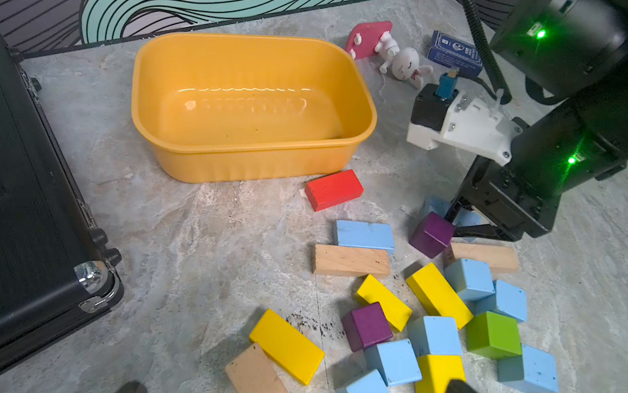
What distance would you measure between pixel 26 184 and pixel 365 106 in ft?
1.039

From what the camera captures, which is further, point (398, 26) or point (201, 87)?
point (398, 26)

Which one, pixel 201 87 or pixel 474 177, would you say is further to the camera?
pixel 201 87

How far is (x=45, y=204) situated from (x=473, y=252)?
389 mm

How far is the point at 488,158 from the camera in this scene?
0.286 meters

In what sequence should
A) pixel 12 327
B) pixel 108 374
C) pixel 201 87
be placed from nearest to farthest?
1. pixel 12 327
2. pixel 108 374
3. pixel 201 87

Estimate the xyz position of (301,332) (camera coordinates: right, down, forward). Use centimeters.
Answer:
(-1.2, 11.4, 25.8)

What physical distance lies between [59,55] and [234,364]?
0.427 meters

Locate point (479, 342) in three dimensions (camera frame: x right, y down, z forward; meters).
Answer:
(0.149, 0.124, 0.272)

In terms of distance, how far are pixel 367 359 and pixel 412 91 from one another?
384mm

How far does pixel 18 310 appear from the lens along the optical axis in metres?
0.167

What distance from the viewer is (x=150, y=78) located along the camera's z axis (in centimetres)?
32.4

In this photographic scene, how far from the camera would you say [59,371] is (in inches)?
8.01

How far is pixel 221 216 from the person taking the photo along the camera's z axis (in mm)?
302

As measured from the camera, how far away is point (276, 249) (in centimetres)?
29.6

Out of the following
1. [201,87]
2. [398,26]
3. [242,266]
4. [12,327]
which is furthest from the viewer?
[398,26]

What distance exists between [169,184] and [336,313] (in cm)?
21.2

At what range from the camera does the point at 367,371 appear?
234 mm

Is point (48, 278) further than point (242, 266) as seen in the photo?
No

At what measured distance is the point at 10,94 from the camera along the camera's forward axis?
24.9 cm

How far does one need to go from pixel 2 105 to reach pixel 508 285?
0.481 m

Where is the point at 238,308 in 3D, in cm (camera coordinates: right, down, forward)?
(-6.9, 9.5, 25.8)

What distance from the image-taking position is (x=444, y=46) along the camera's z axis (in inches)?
21.31
